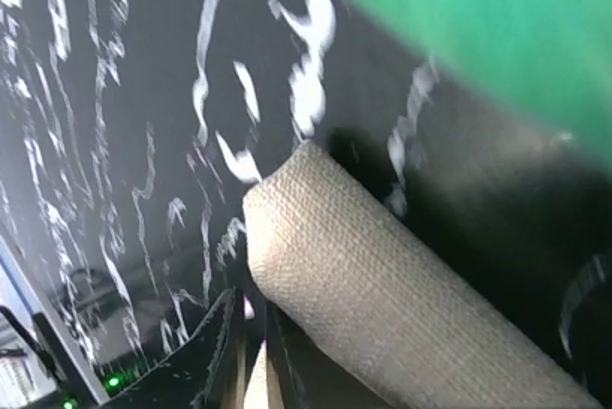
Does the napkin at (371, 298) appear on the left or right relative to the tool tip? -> right
